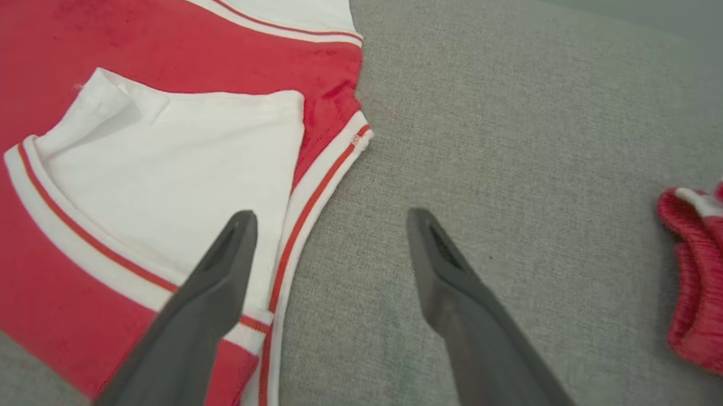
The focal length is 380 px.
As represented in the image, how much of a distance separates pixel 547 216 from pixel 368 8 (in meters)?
0.187

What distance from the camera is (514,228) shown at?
20.2 cm

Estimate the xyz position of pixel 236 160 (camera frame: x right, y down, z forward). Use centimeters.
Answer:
(-6.5, -2.2, 19.0)

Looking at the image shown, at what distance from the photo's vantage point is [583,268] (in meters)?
0.199

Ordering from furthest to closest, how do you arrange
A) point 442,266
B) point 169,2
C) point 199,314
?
point 169,2 → point 442,266 → point 199,314

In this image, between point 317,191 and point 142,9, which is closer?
point 317,191

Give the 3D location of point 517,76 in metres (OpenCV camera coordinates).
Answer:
(0.101, -0.083, 0.256)

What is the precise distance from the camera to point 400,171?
207 millimetres

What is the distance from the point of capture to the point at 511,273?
192mm

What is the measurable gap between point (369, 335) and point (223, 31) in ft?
0.658

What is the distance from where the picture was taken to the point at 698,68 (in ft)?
0.972

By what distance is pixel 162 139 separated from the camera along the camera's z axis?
0.630 ft

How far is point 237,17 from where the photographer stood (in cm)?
23.9

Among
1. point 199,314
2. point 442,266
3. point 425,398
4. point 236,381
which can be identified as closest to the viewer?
point 199,314

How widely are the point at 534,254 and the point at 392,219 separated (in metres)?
0.072

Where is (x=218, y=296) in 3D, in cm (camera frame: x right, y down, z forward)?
(-3.0, 2.0, 7.7)

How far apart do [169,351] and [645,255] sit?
0.228 metres

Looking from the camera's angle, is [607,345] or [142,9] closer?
[607,345]

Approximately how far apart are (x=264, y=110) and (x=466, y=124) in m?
0.117

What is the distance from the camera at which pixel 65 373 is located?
14.2 centimetres

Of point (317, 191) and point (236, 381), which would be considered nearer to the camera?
point (236, 381)

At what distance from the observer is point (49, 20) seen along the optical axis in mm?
223

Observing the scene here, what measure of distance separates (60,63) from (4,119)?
48 mm
